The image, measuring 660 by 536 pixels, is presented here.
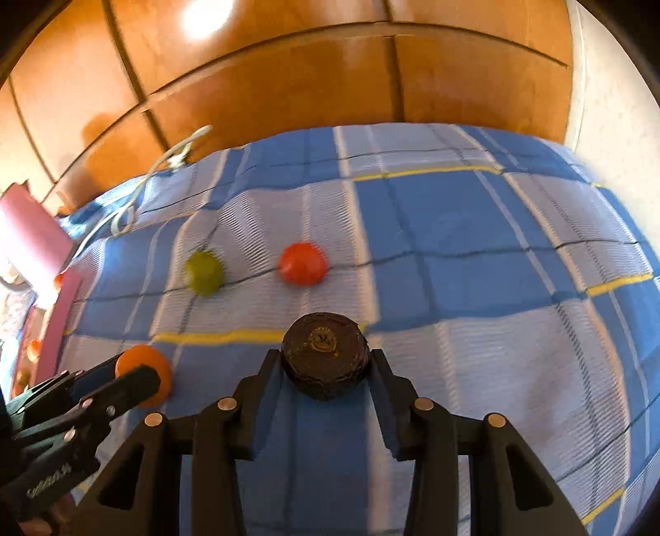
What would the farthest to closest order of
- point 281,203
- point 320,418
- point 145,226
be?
point 145,226 > point 281,203 > point 320,418

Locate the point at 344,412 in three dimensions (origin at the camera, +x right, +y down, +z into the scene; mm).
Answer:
(9, 60, 111)

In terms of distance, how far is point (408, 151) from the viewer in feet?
0.797

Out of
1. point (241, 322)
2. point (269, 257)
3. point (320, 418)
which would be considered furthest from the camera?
point (269, 257)

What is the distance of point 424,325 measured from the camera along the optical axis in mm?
130

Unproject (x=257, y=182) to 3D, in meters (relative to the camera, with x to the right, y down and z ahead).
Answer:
(-0.072, -0.113, 0.248)

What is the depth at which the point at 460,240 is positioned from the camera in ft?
0.523

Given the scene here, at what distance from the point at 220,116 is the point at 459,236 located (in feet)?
1.220

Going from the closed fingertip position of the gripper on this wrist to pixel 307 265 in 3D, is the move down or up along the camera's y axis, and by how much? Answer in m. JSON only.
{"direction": "up", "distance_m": 0.050}

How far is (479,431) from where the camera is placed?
0.205 feet

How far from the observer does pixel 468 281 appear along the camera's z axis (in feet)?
0.460

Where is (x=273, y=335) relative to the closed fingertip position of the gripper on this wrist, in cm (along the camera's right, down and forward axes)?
(-3.2, -0.8, 1.8)

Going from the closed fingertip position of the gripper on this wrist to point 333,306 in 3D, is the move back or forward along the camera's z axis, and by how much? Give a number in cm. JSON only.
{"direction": "forward", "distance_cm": 2.1}

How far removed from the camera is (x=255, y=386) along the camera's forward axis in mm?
87

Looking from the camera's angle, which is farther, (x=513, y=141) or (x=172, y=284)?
(x=513, y=141)

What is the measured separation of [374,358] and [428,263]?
0.081m

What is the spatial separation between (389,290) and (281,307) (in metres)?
0.068

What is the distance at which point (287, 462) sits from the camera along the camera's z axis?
0.100 meters

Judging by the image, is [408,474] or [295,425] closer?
[408,474]

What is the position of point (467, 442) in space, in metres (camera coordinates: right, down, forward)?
(0.045, 0.049, 0.060)

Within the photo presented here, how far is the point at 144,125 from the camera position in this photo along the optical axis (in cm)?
28.3

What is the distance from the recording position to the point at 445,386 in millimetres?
108

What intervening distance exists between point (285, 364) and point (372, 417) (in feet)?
0.157

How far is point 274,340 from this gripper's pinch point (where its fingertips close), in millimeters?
35

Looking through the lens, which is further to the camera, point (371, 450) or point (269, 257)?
point (269, 257)

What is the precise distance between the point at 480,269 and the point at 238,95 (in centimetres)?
37.9

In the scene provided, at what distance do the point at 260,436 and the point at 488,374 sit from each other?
0.110 m
